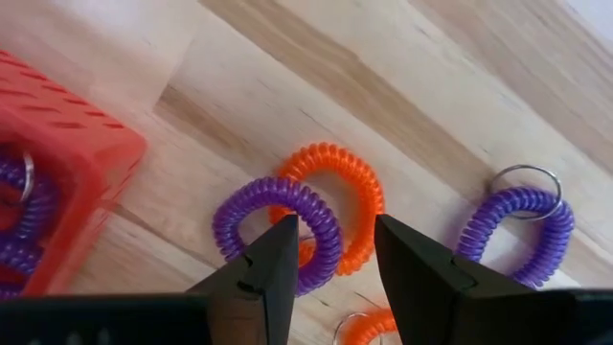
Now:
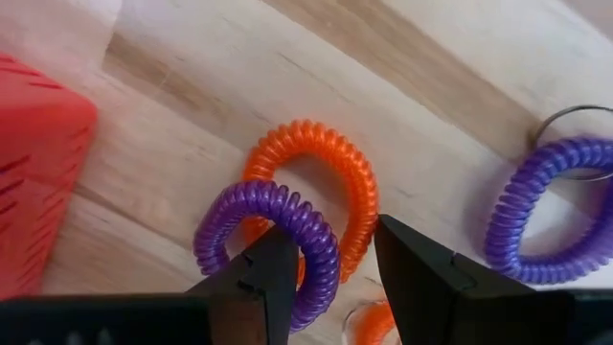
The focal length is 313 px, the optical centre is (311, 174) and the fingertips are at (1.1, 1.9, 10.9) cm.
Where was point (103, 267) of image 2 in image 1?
[125, 276]
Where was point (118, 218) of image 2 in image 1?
[147, 234]
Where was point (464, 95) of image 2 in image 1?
[439, 150]
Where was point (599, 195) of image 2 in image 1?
[537, 232]
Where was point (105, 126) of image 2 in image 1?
[150, 157]
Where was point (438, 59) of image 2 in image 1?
[421, 123]
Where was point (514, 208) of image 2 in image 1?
[474, 239]
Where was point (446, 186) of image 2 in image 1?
[423, 219]
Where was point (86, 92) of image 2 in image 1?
[138, 128]
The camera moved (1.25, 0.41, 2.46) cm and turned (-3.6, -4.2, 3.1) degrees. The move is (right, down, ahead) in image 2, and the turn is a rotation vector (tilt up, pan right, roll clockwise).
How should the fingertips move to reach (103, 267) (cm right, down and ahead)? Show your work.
Same point in image 1: (125, 276)
Lens distortion: small
With the camera's turn undone = (125, 276) rotated by (3.6, 4.2, -3.1) degrees = (163, 260)
Disparity in x = 163 − 103 = 60 px
Pixels from centre = 163 − 311 = -148 px
Depth = (focal length × move right − pixels from centre × move ahead) / disparity = (313 × 1.25 − (-148) × 2.46) / 60 = (391.25 − (-364.08)) / 60 = 755.33 / 60 = 12.6 cm
Right of the camera = (x − centre x) × depth / focal length = (103 − 311) × 12.6 / 313 = -8.4 cm
Down from the camera = (y − centre y) × depth / focal length = (267 − 174) × 12.6 / 313 = 3.7 cm
Offset = (right, down, depth) − fingertips = (-8.4, 3.7, 12.6) − (1.1, 1.9, 10.9) = (-9.5, 1.8, 1.7) cm
If I closed now, would that point be between the fingertips? no
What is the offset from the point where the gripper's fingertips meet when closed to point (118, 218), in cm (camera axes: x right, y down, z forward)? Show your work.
Same point in image 1: (147, 234)
Lens distortion: small
With the camera's turn undone = (147, 234) rotated by (3.6, 4.2, -3.1) degrees = (179, 220)
Disparity in x = 179 − 118 = 61 px
Pixels from centre = 179 − 311 = -132 px
Depth = (focal length × move right − pixels from centre × move ahead) / disparity = (313 × 1.25 − (-132) × 2.46) / 61 = (391.25 − (-324.72)) / 61 = 715.97 / 61 = 11.7 cm
Right of the camera = (x − centre x) × depth / focal length = (118 − 311) × 11.7 / 313 = -7.2 cm
Down from the camera = (y − centre y) × depth / focal length = (218 − 174) × 11.7 / 313 = 1.6 cm
Offset = (right, down, depth) − fingertips = (-7.2, 1.6, 11.7) − (1.1, 1.9, 10.9) = (-8.3, -0.3, 0.8) cm
If I closed now, would that point be between the fingertips? no
